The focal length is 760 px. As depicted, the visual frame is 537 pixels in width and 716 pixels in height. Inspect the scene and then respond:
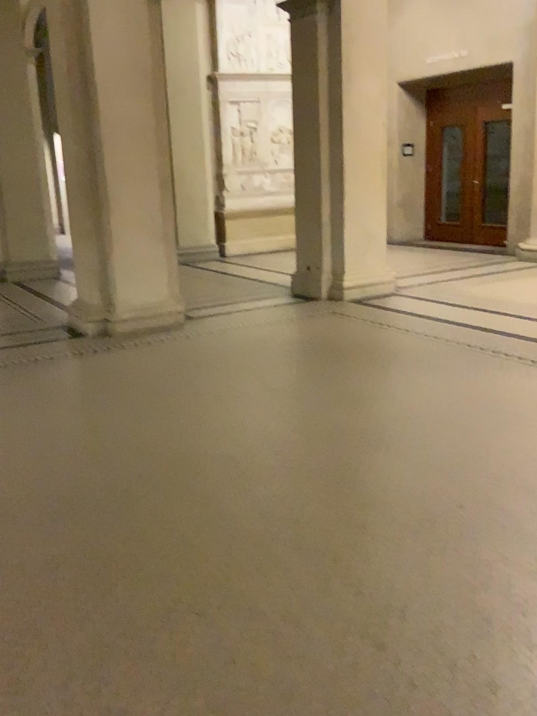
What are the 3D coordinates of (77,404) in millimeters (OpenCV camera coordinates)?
(-1222, 302, 4826)

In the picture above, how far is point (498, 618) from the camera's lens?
248cm

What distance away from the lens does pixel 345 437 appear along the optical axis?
4.15m

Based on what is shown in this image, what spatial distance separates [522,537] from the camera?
9.82 feet

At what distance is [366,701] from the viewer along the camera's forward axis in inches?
84.0

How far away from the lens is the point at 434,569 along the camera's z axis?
278 cm

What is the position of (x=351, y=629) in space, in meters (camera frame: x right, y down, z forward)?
(0.27, 0.88, 2.45)

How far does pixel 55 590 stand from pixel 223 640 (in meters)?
0.70

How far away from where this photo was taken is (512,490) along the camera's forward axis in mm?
3414

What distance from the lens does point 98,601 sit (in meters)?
2.65

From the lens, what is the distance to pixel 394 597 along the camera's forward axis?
2.61 meters

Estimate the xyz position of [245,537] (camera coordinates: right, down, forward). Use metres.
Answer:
(-0.10, 0.72, 3.06)

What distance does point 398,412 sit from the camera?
14.8 ft

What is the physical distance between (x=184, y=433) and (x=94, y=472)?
651 mm

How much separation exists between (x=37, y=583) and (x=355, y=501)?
1376 mm
